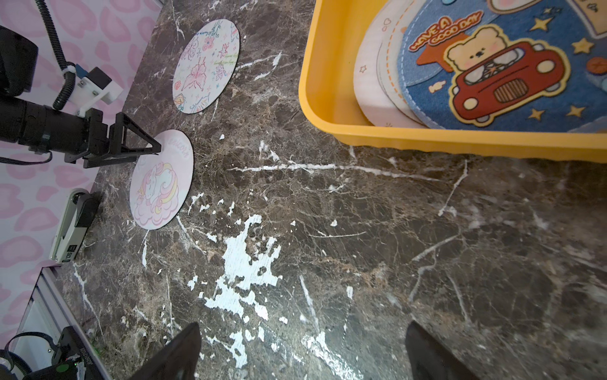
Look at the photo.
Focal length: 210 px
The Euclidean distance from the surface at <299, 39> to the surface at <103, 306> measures 22.1 inches.
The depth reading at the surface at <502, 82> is 7.0 inches.
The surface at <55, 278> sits 19.7 inches from the camera.
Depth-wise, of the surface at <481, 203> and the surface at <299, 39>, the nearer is the surface at <481, 203>.
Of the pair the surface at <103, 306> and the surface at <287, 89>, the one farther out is the surface at <103, 306>.
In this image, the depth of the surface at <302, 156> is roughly 10.9 inches.
